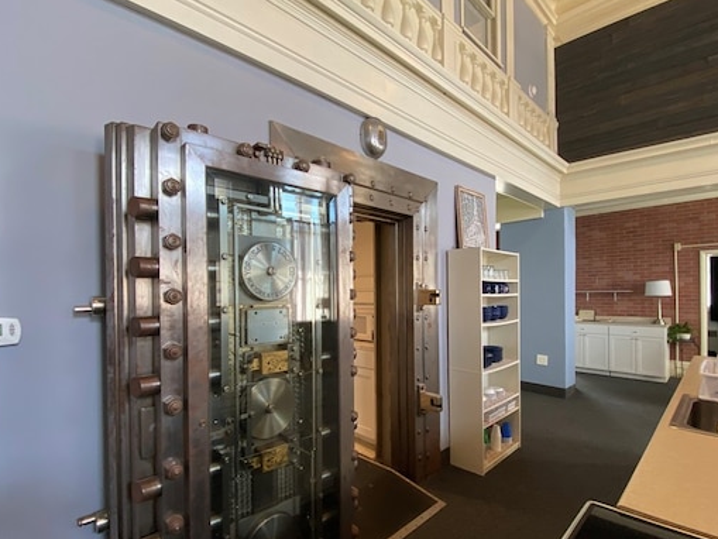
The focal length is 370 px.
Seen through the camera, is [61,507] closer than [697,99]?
Yes

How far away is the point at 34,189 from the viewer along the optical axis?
1.20m

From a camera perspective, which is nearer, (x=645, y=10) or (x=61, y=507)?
(x=61, y=507)

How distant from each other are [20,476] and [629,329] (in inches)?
268

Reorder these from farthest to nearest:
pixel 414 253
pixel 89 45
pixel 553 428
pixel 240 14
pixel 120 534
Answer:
pixel 553 428 → pixel 414 253 → pixel 240 14 → pixel 89 45 → pixel 120 534

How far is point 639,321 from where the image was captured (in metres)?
5.93

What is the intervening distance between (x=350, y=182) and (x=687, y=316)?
21.8 ft

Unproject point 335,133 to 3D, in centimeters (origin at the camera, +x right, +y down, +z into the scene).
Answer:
(-13, -74, 212)

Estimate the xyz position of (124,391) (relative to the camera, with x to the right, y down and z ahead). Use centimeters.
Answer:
(-70, 37, 111)

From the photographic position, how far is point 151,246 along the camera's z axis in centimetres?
115

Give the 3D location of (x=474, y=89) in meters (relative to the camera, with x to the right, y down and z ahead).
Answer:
(0.95, -1.46, 3.17)

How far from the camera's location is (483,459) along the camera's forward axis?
8.76ft

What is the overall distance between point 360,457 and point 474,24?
13.3 ft

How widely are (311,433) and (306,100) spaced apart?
162cm

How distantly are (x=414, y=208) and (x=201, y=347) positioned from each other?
181 centimetres

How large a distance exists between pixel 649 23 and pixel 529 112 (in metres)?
1.70

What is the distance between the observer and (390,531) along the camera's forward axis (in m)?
2.07

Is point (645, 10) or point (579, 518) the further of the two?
point (645, 10)

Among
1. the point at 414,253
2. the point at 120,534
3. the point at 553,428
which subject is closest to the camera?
the point at 120,534

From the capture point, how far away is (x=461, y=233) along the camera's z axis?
3.01m

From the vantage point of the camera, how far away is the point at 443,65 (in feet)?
9.32

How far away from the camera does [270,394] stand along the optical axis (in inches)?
55.8

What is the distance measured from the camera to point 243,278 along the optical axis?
138 centimetres
